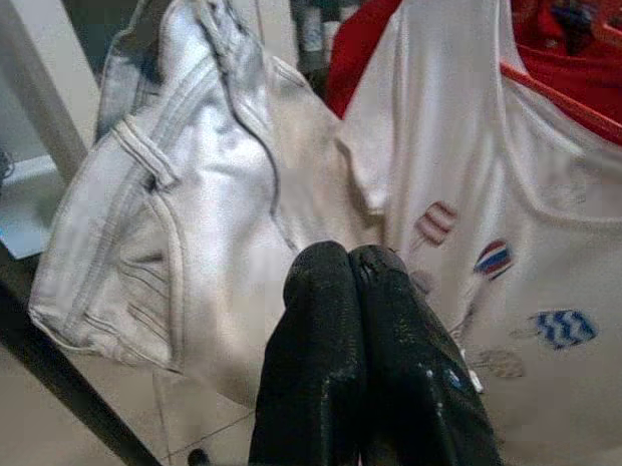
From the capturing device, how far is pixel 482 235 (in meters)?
0.359

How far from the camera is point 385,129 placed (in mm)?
396

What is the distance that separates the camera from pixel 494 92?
31.1cm

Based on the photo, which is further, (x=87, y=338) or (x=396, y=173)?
(x=396, y=173)

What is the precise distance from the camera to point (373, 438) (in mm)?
63

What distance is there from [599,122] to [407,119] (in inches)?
5.85

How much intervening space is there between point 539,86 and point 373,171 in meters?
0.165

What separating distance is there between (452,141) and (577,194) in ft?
0.345

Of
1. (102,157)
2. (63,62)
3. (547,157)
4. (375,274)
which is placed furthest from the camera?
(63,62)

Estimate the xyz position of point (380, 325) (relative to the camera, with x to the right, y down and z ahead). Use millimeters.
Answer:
(11, 15, 66)

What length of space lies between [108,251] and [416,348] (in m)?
0.151

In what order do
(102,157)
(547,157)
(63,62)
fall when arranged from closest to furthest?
(102,157), (547,157), (63,62)

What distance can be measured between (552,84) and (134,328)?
32.6cm

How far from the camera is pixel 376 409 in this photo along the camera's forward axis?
0.062m

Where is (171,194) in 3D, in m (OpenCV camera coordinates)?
(-0.060, -0.016, 0.173)

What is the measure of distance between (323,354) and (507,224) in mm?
329

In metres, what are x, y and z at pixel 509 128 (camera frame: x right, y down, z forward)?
(0.156, -0.082, 0.317)

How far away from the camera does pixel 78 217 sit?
167 mm

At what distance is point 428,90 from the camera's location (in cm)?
34.7

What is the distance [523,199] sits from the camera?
327mm

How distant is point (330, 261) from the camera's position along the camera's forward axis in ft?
0.276

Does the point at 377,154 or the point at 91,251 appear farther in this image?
the point at 377,154

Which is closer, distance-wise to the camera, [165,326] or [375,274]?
[375,274]
